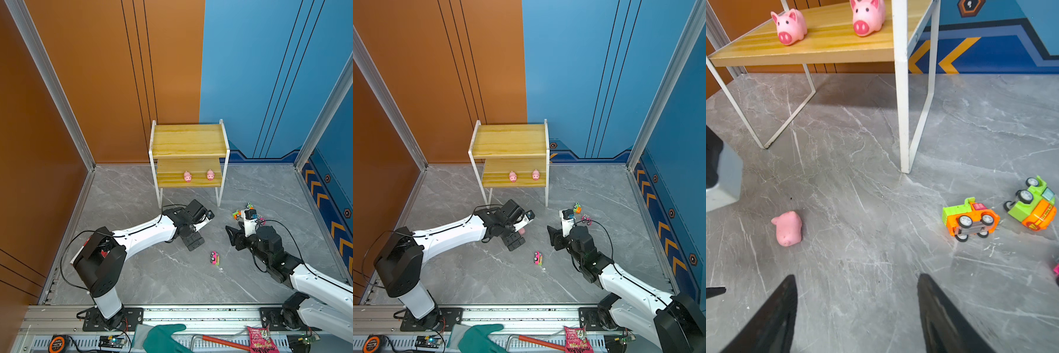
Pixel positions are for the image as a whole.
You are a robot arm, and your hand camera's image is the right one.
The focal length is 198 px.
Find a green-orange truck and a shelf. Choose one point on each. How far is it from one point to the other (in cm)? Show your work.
Green-orange truck: at (1031, 205), depth: about 20.7 cm
Shelf: at (814, 48), depth: about 21.5 cm
Difference in the image plane: about 27.7 cm
Depth difference = 21.5 - 20.7 = 0.8 cm
Straight-line distance = sqrt(difference in the image plane^2 + depth difference^2) = sqrt(27.7^2 + 0.8^2) = 27.7 cm
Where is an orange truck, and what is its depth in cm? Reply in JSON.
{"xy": [970, 219], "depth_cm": 20.4}
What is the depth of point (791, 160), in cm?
36.2
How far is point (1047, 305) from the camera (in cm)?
17.4
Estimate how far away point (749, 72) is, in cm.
69.4
